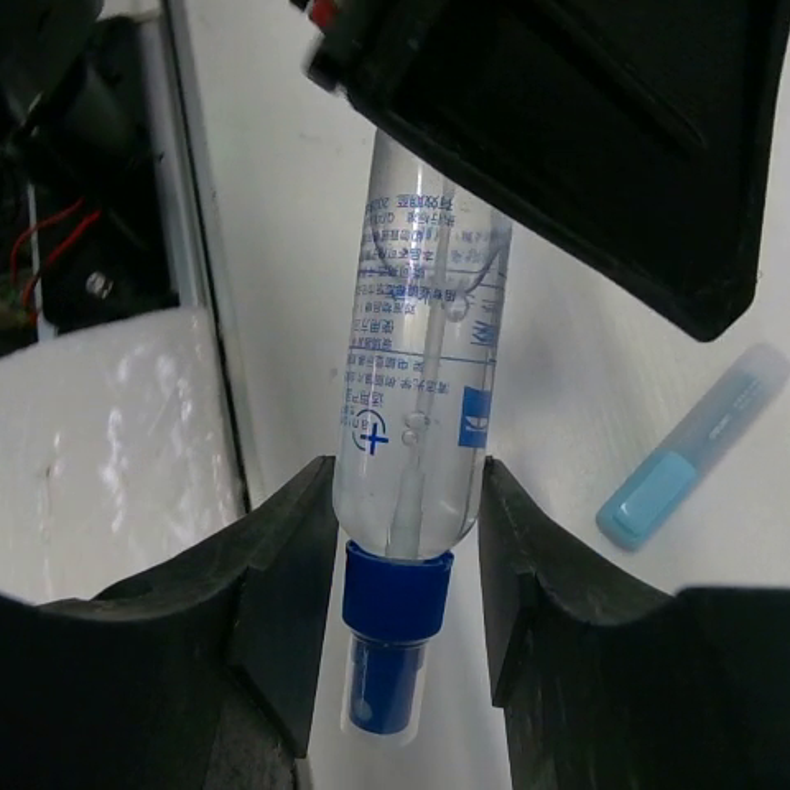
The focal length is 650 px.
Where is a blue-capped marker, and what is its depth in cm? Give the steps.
Location: (723, 415)
Opposite edges: (676, 428), (714, 463)
Size in the image = √((714 - 676)² + (463 - 428)²) = 52 px
Real size ≈ 2.3 cm
Distance = focal length × real size / size in the image = 650 × 2.3 / 52 = 28.7 cm
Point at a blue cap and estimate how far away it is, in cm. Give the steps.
Location: (660, 484)
Opposite edges: (610, 539), (685, 458)
Size in the image = √((685 - 610)² + (539 - 458)²) = 110 px
Real size ≈ 4.9 cm
Distance = focal length × real size / size in the image = 650 × 4.9 / 110 = 29.0 cm
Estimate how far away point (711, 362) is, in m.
0.32
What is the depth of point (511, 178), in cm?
9.7
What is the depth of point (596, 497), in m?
0.30
